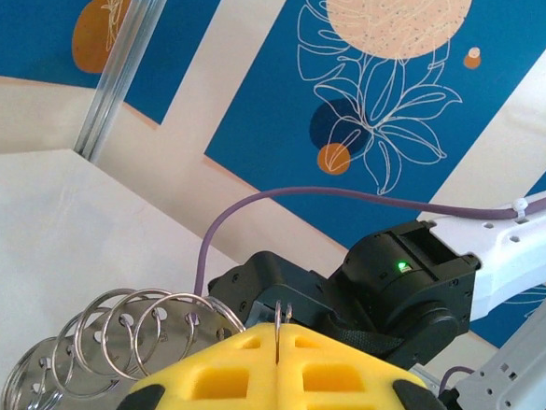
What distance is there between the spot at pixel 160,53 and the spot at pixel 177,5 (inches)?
3.8
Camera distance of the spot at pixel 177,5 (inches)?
27.7
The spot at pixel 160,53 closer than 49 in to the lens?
yes
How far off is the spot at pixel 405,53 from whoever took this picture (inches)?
24.9
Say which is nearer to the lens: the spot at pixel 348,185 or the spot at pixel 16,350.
spot at pixel 16,350
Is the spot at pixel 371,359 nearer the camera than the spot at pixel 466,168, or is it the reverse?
spot at pixel 371,359
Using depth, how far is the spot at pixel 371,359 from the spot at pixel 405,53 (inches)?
26.3
